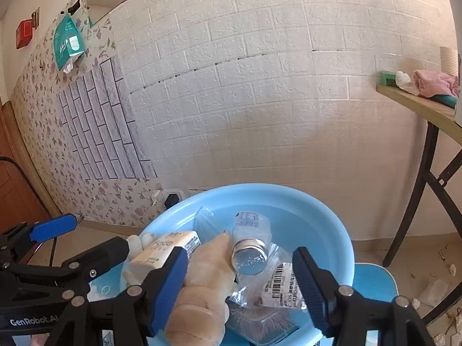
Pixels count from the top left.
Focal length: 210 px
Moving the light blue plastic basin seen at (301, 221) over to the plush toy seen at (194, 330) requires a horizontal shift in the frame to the left.
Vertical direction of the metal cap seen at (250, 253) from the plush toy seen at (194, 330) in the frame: up
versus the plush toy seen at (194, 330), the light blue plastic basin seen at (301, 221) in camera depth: farther
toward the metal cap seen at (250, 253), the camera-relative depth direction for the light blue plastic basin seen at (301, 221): closer
